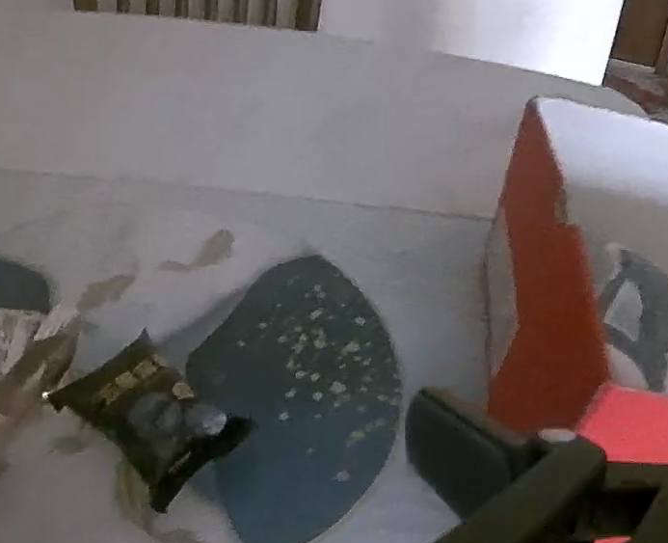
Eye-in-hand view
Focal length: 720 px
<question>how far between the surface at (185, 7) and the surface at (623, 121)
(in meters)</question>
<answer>About 1.030 m, straight-line.</answer>
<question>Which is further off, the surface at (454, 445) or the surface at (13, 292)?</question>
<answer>That's the surface at (13, 292).</answer>
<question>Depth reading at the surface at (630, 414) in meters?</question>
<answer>0.207 m or so.</answer>
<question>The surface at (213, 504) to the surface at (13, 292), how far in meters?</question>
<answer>Roughly 0.162 m.</answer>
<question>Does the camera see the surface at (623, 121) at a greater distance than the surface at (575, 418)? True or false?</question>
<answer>True.</answer>
